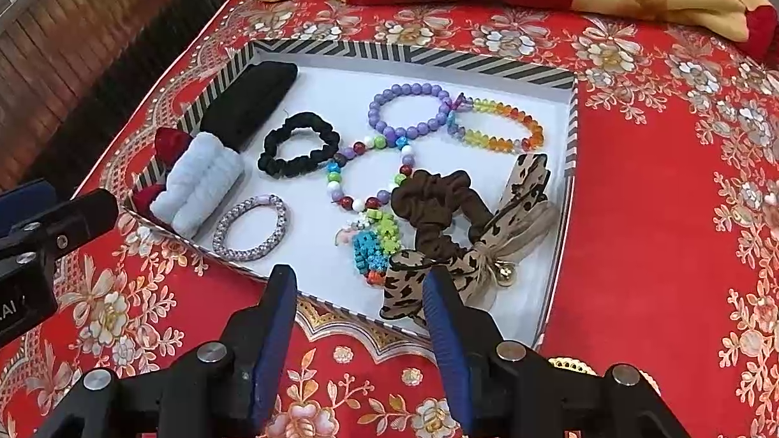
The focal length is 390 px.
Query: Quick check: is the black scrunchie @ (309, 163) less than 0.11 m wide?
A. No
B. Yes
Result: B
Query: What displacement of the brown scrunchie @ (425, 201), in camera-frame left/right, up/down and forward/back, would make it coincide with the black scrunchie @ (309, 163)?
A. right 0.083 m, down 0.027 m, forward 0.051 m
B. left 0.083 m, up 0.027 m, forward 0.051 m
C. right 0.083 m, up 0.027 m, forward 0.051 m
D. left 0.083 m, down 0.027 m, forward 0.051 m
Result: B
